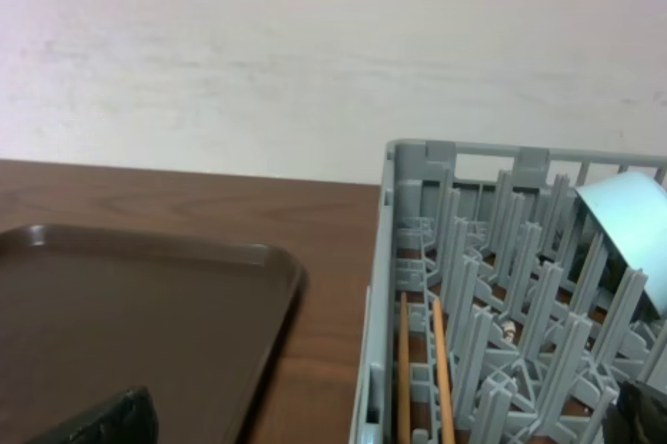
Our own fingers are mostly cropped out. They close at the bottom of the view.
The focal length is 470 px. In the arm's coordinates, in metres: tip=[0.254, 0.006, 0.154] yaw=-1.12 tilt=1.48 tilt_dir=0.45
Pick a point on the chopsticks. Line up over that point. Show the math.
Chopsticks: at (446, 400)
Going straight down, the gripper lands: below the image
Error right in the image ≈ 0.047 m
Error up in the image ≈ 0.138 m
Image right, in the arm's axes = (cos(yaw), sin(yaw)) = (cos(-1.12), sin(-1.12)) = (0.436, -0.900)
Image up, in the arm's axes = (-sin(yaw), cos(yaw)) = (0.900, 0.436)
Move = error right * image right + error up * image up = 0.047 * (0.436, -0.900) + 0.138 * (0.900, 0.436) = (0.145, 0.018) m
New position = tip + move = (0.254, 0.006) + (0.145, 0.018) = (0.399, 0.024) m
Distance to move = sqrt(0.145^2 + 0.018^2) = 0.146 m
Lined up before moving (within 0.02 m)? 0.146 >= 0.02, so no
